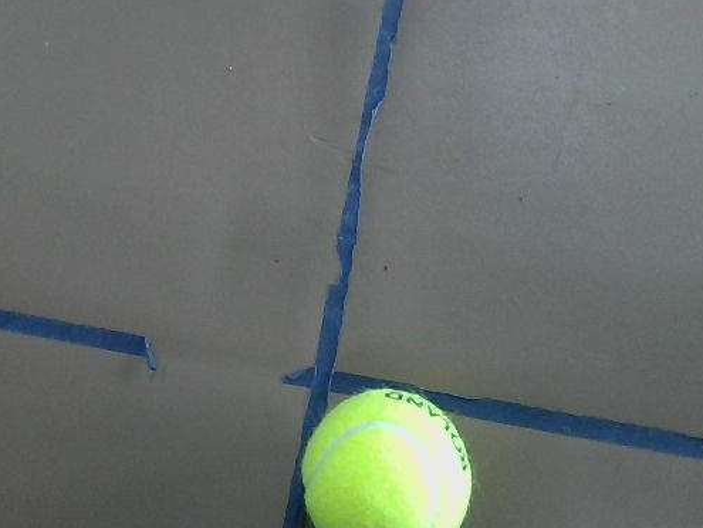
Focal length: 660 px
What's the distance from my viewpoint to the point at (618, 108)? (in inches) Return JSON.
Answer:
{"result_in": 12.7}
please estimate depth for the point at (466, 155)
(in inches) Return JSON.
Answer:
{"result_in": 12.9}
Seen from the camera, which is farther off, the point at (219, 105) or the point at (671, 368)? Return JSON.
Answer:
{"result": "point at (219, 105)"}
